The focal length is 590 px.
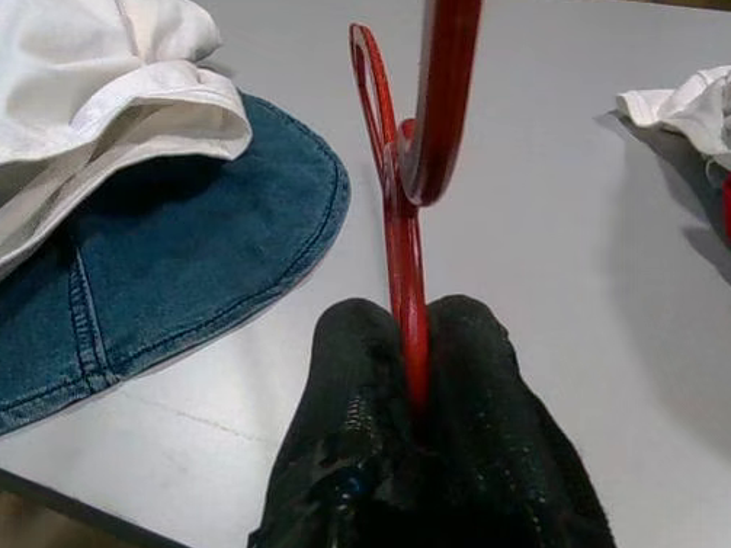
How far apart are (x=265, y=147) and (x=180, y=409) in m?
0.190

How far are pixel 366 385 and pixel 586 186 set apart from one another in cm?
30.7

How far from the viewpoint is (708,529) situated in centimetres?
18.1

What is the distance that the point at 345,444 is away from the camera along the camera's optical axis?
0.200 ft

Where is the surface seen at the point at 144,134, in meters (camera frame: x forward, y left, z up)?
(0.282, 0.108, 0.068)

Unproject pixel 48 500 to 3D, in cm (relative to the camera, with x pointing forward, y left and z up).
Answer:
(19.8, 10.9, -7.8)

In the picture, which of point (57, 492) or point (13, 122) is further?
point (13, 122)

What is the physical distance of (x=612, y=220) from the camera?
31.1cm

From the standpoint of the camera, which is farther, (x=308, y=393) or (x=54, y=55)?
(x=54, y=55)

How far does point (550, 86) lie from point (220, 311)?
1.091ft

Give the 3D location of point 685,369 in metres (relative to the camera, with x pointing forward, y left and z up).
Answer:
(0.231, -0.131, -0.039)

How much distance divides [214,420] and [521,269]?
15.9 centimetres

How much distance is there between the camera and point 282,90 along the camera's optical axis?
436 mm

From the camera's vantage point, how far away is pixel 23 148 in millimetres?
246

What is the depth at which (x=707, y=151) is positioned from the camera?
11.81 inches

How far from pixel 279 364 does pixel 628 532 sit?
0.139 metres

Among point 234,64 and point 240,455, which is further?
point 234,64

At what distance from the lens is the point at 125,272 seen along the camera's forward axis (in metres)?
0.268

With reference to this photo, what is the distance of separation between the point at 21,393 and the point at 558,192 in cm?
28.6

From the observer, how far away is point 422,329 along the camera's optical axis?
0.084m

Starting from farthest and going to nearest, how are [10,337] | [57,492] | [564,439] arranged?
[10,337], [57,492], [564,439]

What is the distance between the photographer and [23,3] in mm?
300

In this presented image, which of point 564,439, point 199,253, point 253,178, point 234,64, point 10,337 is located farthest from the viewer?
point 234,64
